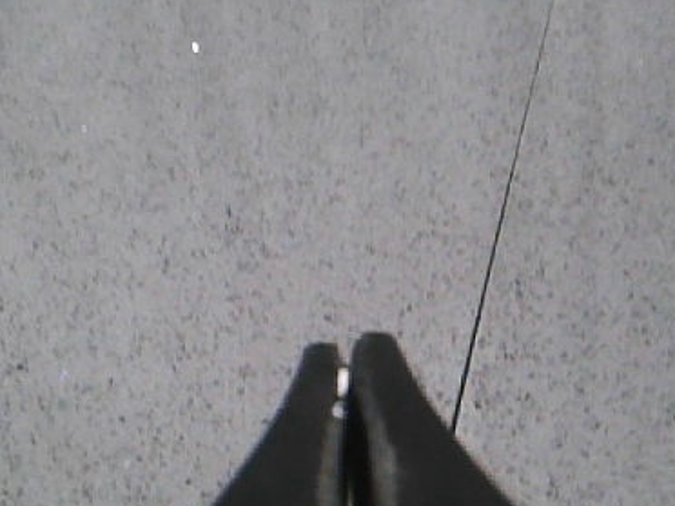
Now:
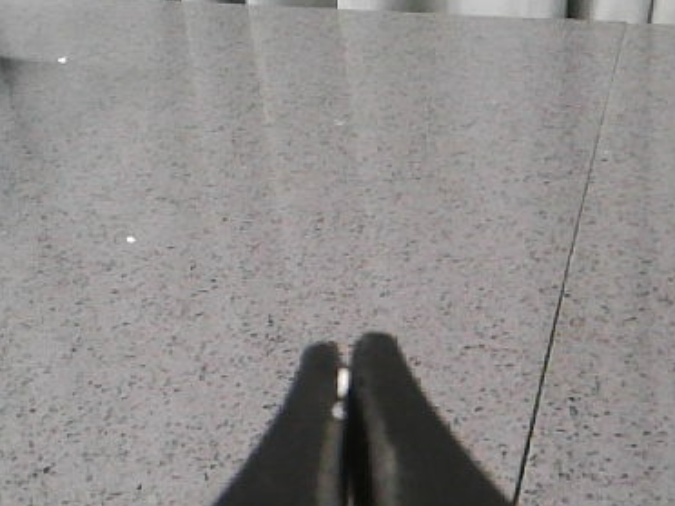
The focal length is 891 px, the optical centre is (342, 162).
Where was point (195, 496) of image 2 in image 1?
[164, 387]
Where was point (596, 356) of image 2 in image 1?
[541, 239]
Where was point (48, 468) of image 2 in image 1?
[21, 365]
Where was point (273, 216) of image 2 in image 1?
[227, 100]
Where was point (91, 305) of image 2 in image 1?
[50, 199]
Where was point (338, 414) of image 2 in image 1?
on the gripper
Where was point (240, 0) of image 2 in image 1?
out of view
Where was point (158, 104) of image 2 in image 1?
out of view
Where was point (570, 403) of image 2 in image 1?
[516, 287]
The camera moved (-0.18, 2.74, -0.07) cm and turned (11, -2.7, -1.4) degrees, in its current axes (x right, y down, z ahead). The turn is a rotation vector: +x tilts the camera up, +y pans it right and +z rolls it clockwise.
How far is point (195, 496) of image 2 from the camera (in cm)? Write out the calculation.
In image 1: (164, 387)
Lens distortion: small
Corrected for the turn = (164, 387) rotated by (-11, 2.7, 1.4) degrees = (189, 573)
Shift in y = 573 - 496 = 77 px
Pixels from centre = 573 - 162 = 411 px
Depth = (focal length * move down - pixels from centre * move ahead) / shift = (891 * 2.74 - 411 * (-0.07)) / 77 = (2441.34 - (-28.77)) / 77 = 2470.11 / 77 = 32.1 cm
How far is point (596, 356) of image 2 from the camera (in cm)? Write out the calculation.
In image 1: (541, 239)
Lens distortion: small
Corrected for the turn = (541, 239) rotated by (-11, 2.7, 1.4) degrees = (590, 424)
Shift in y = 424 - 356 = 68 px
Pixels from centre = 424 - 162 = 262 px
Depth = (focal length * move down - pixels from centre * move ahead) / shift = (891 * 2.74 - 262 * (-0.07)) / 68 = (2441.34 - (-18.34)) / 68 = 2459.68 / 68 = 36.2 cm
